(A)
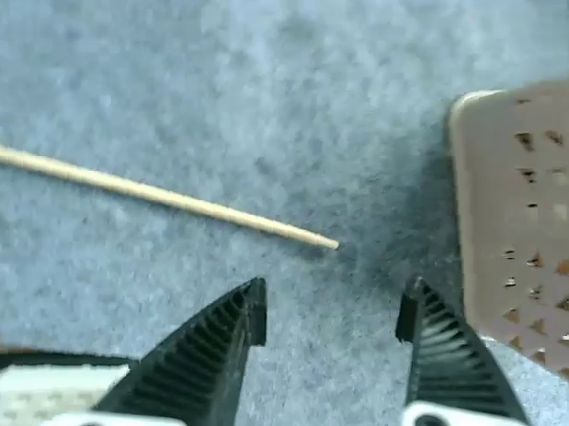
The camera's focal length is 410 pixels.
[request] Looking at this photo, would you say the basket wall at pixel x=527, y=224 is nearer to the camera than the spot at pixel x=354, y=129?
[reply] Yes.
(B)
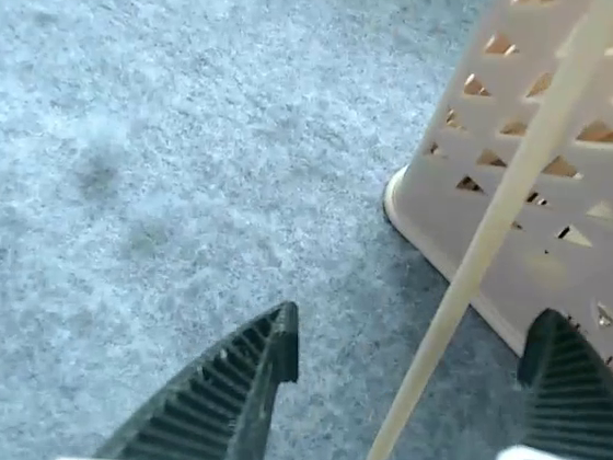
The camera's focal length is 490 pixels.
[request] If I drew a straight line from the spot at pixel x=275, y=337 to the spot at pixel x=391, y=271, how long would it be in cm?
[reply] Approx. 8.2 cm.
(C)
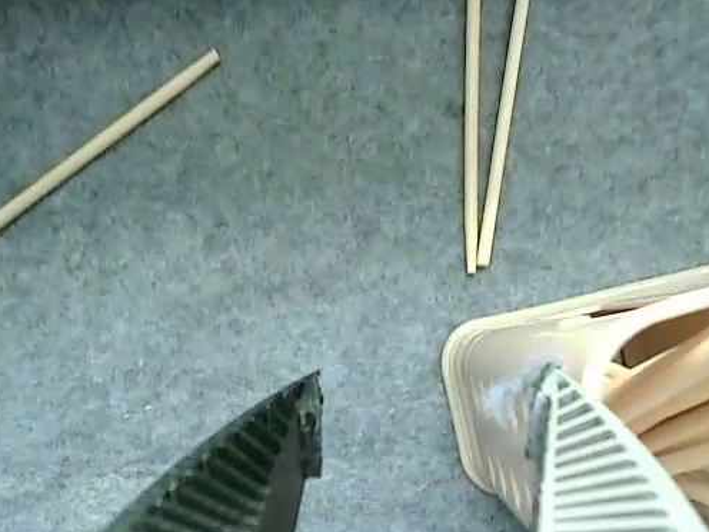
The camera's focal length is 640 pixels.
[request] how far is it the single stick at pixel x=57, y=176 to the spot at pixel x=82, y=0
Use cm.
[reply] Approx. 7.5 cm.
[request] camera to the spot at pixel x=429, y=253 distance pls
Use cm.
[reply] Approx. 27.5 cm.
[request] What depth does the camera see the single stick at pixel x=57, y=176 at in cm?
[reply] Approx. 27.4 cm.
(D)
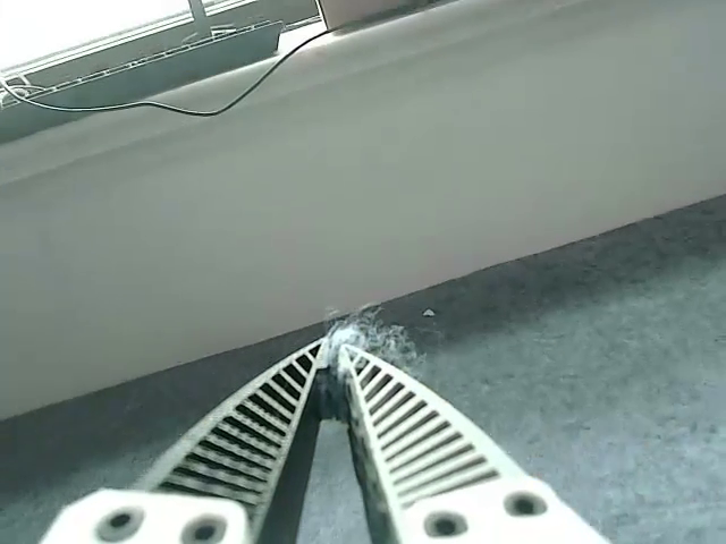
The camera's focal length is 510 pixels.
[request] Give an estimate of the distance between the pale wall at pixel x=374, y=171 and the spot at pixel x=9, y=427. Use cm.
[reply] Approx. 45.0 cm.
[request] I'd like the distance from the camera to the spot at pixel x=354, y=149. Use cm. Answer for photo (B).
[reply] Approx. 20.9 cm.
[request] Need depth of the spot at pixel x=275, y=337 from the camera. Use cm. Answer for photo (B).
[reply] Approx. 11.7 cm.
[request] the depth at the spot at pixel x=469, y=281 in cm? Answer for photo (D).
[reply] Approx. 51.9 cm.
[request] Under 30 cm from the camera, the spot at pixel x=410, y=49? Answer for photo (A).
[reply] Yes.
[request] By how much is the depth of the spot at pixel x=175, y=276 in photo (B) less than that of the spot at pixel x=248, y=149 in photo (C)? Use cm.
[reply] 9.7 cm.
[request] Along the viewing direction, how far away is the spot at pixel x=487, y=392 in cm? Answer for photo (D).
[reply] Approx. 39.1 cm.
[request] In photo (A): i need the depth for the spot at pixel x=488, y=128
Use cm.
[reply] Approx. 19.6 cm.
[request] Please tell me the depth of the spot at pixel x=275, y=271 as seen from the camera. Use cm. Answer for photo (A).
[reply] Approx. 20.9 cm.
